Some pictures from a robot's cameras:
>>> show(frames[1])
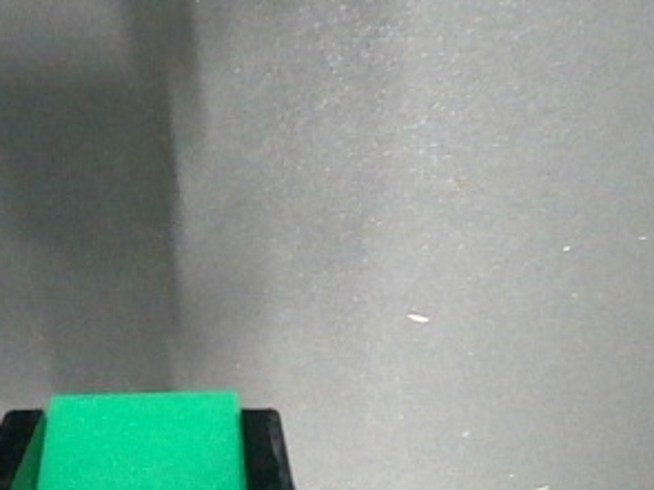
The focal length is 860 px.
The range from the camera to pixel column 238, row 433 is 14.6 cm.
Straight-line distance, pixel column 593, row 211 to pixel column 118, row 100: 11.1 cm.
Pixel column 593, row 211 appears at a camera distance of 20.8 cm.
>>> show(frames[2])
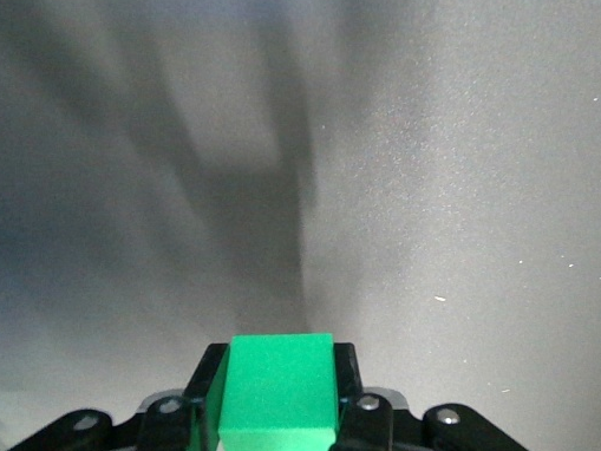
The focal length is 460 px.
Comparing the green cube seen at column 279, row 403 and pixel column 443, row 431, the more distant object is the green cube seen at column 279, row 403.
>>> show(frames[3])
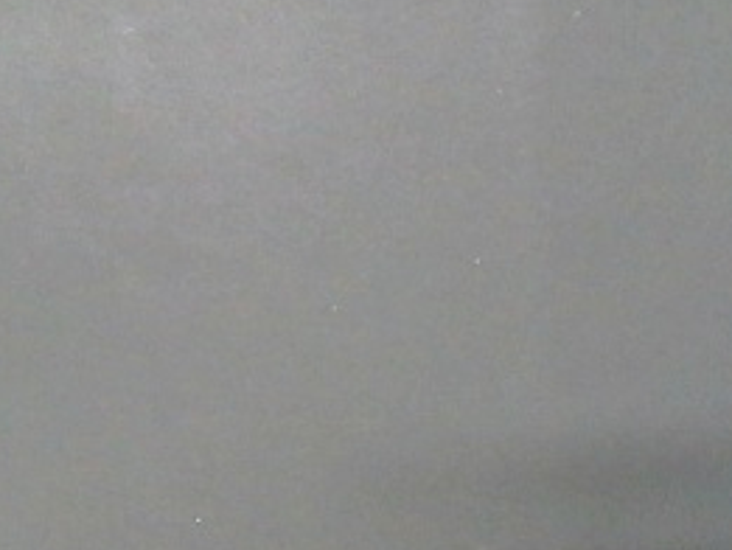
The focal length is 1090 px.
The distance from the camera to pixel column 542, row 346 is 58.3 cm.
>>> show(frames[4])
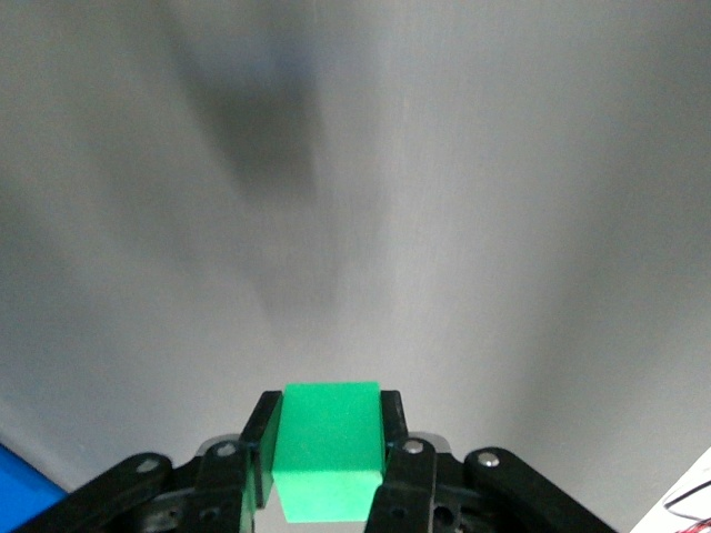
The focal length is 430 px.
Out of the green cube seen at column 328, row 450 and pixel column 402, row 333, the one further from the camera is pixel column 402, row 333.
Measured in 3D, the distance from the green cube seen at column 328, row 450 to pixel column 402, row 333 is 15.7 cm.
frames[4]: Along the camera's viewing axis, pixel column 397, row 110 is 18.8 cm out.
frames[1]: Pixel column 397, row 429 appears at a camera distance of 26.0 cm.
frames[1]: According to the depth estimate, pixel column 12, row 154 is 18.4 cm from the camera.
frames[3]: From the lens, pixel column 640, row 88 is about 56.8 cm away.
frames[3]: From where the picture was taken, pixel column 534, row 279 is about 58.0 cm away.
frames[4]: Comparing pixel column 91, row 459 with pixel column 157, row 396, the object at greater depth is pixel column 91, row 459.
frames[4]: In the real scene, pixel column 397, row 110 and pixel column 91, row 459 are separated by 38.5 cm, point to point.
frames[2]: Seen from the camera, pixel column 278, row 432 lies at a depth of 12.8 cm.
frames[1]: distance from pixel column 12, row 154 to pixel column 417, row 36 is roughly 9.1 cm
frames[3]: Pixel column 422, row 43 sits 57.2 cm from the camera.
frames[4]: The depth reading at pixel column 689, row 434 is 39.0 cm.
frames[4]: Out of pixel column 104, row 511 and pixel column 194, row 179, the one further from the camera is pixel column 194, row 179.
